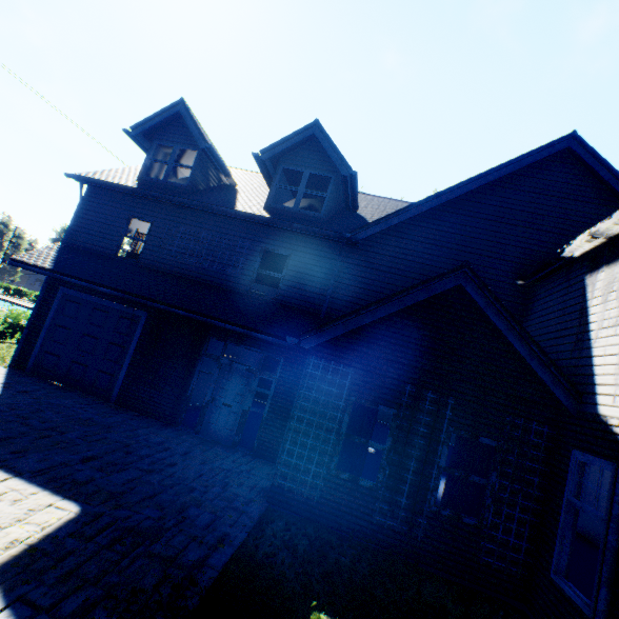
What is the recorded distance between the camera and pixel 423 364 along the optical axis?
6969 millimetres

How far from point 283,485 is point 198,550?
239cm

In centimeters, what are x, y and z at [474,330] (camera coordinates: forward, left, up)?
(695, -343, -42)

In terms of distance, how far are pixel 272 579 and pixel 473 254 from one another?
9073 mm

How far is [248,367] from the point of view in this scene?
10077mm

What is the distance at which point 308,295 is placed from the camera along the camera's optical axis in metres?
10.3

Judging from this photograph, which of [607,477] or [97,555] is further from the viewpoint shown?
[607,477]

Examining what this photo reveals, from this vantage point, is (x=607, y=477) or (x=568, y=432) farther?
(x=607, y=477)

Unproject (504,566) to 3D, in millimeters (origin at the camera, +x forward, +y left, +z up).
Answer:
(6040, -3557, -4685)

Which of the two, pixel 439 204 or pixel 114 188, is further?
pixel 114 188

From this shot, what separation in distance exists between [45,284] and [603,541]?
15.4 meters

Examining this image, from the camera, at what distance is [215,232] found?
36.7ft

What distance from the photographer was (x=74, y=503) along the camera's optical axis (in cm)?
504

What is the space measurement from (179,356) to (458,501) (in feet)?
27.4

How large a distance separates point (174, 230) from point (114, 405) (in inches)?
232

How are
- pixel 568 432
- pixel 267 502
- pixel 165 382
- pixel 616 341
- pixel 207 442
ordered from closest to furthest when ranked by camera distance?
pixel 616 341
pixel 568 432
pixel 267 502
pixel 207 442
pixel 165 382

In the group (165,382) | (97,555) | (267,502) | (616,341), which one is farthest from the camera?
(165,382)

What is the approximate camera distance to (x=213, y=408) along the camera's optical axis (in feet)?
33.3

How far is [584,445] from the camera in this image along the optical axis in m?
5.48

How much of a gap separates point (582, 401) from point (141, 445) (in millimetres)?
9125

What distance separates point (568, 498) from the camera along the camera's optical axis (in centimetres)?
551

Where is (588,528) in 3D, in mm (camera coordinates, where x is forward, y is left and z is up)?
(11469, -9697, -7608)

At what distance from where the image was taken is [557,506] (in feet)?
18.8
